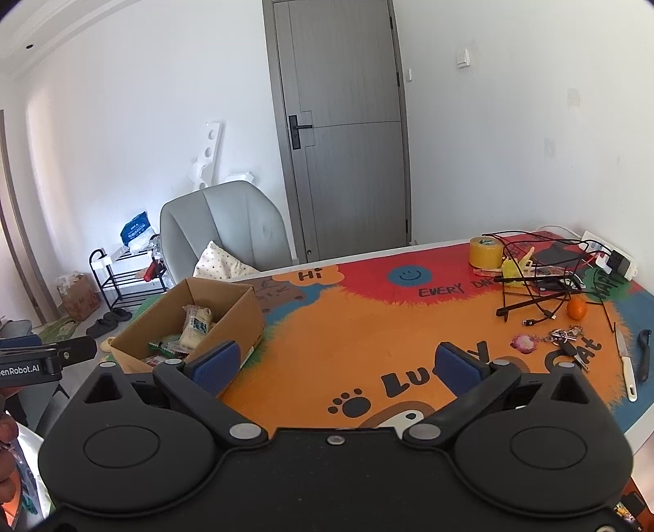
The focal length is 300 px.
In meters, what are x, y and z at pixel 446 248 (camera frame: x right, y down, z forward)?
(0.282, -0.054, 0.740)

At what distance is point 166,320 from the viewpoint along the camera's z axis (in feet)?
1.515

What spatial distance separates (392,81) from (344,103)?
379 millimetres

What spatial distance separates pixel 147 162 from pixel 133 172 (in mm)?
138

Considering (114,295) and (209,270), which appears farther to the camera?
(114,295)

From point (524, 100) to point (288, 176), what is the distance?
154.2 centimetres

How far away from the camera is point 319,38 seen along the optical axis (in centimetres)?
158.0

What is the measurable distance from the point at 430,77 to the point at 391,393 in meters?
1.653

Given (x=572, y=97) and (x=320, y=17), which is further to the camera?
(x=320, y=17)

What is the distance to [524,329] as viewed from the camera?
43.7 cm

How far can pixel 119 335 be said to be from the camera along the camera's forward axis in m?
0.366

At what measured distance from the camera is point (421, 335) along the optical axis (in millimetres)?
469

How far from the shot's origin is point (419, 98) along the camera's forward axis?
1607mm

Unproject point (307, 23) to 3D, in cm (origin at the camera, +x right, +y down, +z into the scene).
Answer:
(-18.3, -161.7, 151.8)

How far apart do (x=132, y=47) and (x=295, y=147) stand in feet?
4.926

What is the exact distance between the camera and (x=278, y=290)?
2.122ft

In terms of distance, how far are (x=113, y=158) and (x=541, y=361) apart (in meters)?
2.540

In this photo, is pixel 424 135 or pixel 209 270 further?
pixel 424 135

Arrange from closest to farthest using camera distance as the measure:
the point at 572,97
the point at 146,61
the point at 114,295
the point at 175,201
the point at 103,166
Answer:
1. the point at 572,97
2. the point at 175,201
3. the point at 146,61
4. the point at 103,166
5. the point at 114,295

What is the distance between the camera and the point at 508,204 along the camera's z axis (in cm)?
103.6

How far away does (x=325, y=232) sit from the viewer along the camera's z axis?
2208mm

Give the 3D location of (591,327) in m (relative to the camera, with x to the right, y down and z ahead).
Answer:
(0.460, 0.104, 0.397)

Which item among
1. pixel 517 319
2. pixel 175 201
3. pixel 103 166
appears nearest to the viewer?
pixel 517 319
